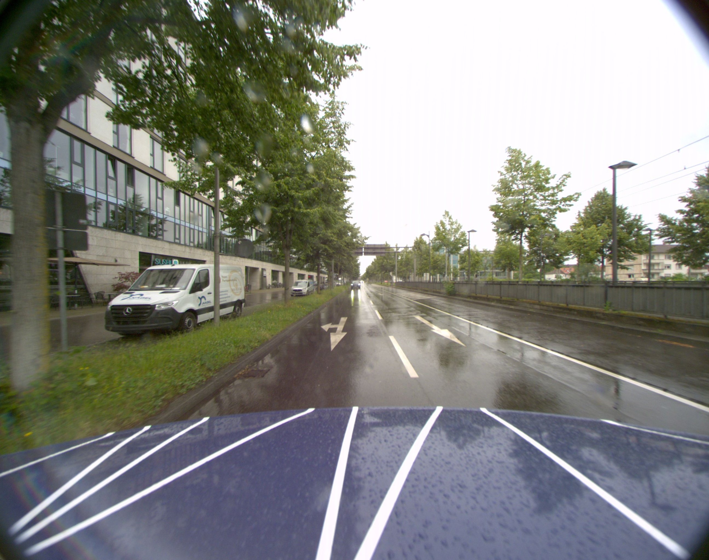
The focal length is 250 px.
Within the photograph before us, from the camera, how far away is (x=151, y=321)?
6711 millimetres

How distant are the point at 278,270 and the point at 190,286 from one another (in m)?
44.8

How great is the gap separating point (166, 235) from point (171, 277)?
19.4 m

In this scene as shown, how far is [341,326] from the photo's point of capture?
9286 mm

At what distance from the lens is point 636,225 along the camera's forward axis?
29.2m

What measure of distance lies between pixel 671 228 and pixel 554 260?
15.7 m

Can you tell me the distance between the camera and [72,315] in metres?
12.0

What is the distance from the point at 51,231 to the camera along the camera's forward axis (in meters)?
13.5

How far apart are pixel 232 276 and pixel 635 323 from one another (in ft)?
44.1

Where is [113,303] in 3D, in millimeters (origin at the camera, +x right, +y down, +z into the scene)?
(-6797, 584, 6972)

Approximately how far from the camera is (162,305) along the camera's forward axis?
6.98 m

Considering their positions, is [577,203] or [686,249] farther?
[686,249]

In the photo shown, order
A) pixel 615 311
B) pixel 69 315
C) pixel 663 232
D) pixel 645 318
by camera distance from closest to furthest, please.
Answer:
1. pixel 645 318
2. pixel 615 311
3. pixel 69 315
4. pixel 663 232

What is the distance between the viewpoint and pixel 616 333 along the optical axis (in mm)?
6658

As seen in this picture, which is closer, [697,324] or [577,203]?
[697,324]

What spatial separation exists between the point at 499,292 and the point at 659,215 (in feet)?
84.8

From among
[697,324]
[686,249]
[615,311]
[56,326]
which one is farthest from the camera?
[686,249]

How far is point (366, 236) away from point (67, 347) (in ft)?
64.5

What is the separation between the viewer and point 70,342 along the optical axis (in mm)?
7259

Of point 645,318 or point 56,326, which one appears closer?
point 645,318

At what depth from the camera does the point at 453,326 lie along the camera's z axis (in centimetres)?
845

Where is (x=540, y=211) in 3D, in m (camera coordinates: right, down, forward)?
(8.39, -3.22, 11.33)

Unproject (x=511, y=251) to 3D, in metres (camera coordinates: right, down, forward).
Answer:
(19.27, -3.84, 30.80)
